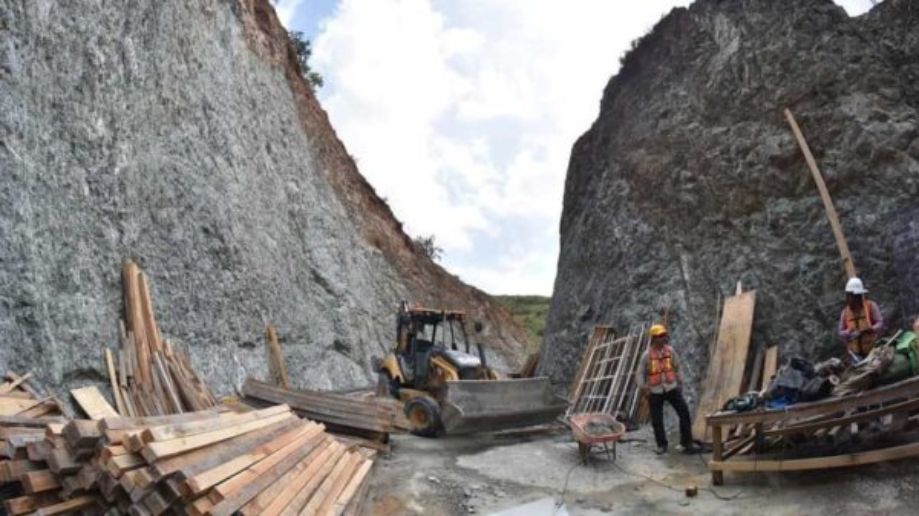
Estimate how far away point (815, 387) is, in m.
7.061
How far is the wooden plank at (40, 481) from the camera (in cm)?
542.2
